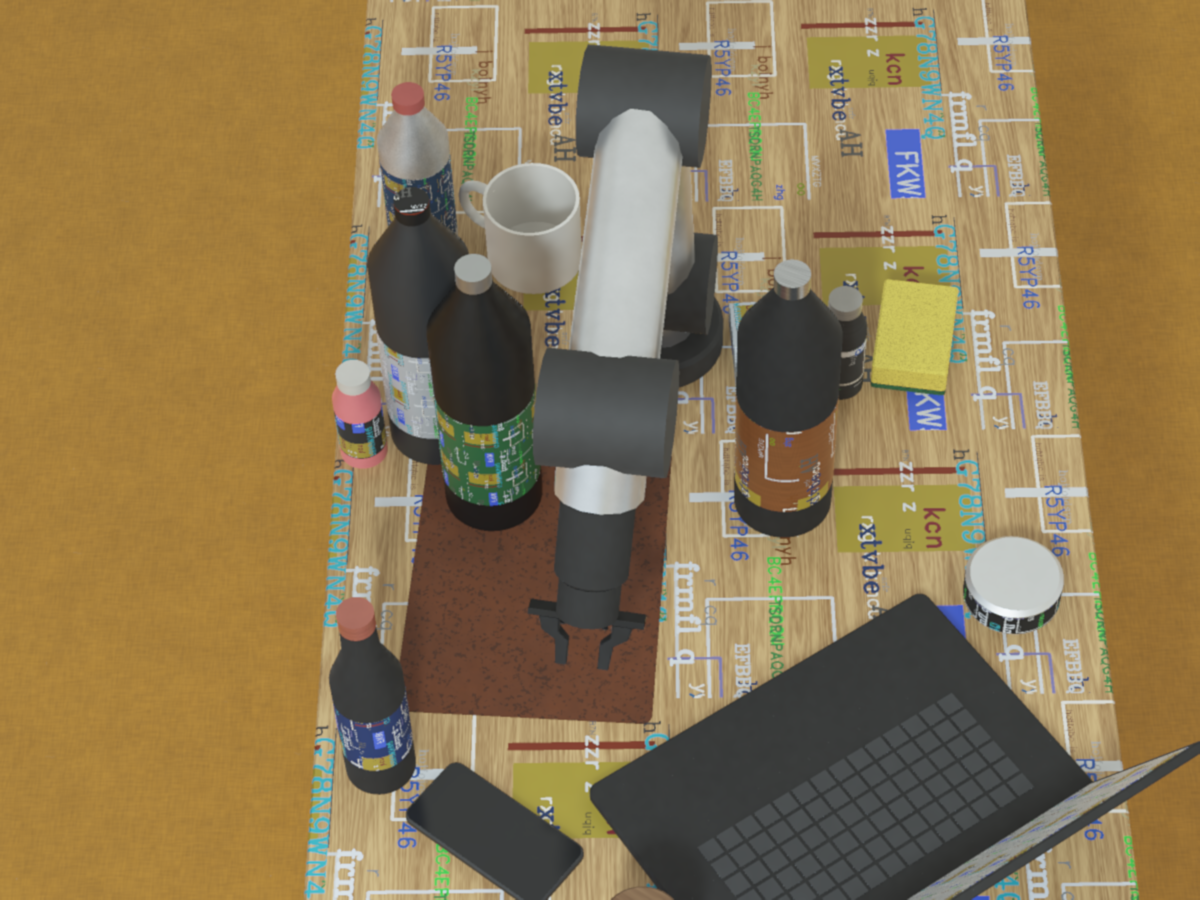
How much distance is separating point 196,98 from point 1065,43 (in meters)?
1.169

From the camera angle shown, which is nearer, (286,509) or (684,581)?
(684,581)

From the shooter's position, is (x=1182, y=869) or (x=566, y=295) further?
(x=1182, y=869)

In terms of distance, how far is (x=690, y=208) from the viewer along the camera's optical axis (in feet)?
8.041

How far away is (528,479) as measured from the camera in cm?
249.9

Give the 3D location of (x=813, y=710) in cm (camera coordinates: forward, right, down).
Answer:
(240.1, 18.1, 22.1)

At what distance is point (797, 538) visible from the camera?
2522 millimetres

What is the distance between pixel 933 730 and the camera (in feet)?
7.829

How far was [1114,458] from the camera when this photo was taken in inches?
133.62

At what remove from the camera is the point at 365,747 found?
2.315 meters

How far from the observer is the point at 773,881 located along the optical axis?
2.304 m

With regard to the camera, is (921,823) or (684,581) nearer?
(921,823)

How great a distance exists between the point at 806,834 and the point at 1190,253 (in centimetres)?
149.2

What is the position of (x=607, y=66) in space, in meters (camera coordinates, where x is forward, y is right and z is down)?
(2.286, 0.006, -0.309)

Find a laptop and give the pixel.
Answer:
[862,778]

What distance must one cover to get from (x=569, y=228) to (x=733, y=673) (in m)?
0.475

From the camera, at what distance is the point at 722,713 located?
7.879 ft

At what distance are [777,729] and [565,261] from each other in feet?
1.764
